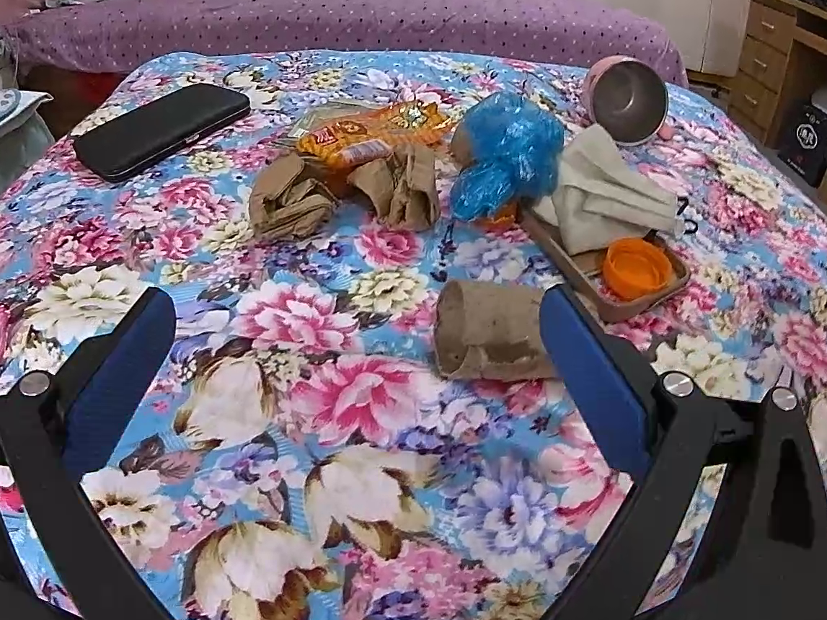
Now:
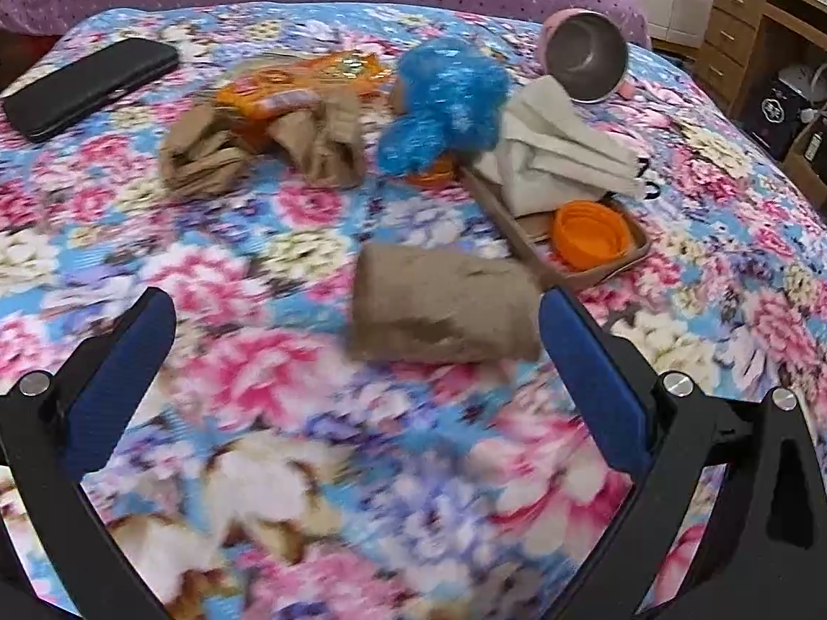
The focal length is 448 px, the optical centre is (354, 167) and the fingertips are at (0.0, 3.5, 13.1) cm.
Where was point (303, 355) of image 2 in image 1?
[396, 378]
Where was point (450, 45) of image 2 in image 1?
[512, 100]
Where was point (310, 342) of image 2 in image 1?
[403, 366]
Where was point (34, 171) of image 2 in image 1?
[117, 210]
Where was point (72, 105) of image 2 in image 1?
[148, 148]
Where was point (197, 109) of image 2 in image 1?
[284, 158]
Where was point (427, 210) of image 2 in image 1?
[492, 250]
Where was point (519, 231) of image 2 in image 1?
[574, 267]
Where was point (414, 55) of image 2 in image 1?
[481, 111]
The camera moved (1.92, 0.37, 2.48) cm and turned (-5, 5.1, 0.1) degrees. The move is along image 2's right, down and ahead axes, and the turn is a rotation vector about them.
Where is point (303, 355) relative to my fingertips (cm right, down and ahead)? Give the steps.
In image 1: (396, 378)
Lens distortion: too large to triangulate
Depth by eye ≈ 13.8 cm
Right of the camera ≈ -1.7 cm
Down from the camera ≈ 6.2 cm
Offset = (right, down, depth) - fingertips = (-1.7, 6.2, 13.8) - (0.0, 3.5, 13.1) = (-1.7, 2.7, 0.7) cm
If I closed now, would that point be between the fingertips? no
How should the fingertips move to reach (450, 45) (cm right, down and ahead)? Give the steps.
In image 1: (512, 100)
Lens distortion: too large to triangulate
Depth by eye ≈ 23.1 cm
Right of the camera ≈ 5.2 cm
Down from the camera ≈ -6.6 cm
Offset = (right, down, depth) - fingertips = (5.2, -6.6, 23.1) - (0.0, 3.5, 13.1) = (5.2, -10.1, 10.0) cm
If I closed now, would that point be between the fingertips? no
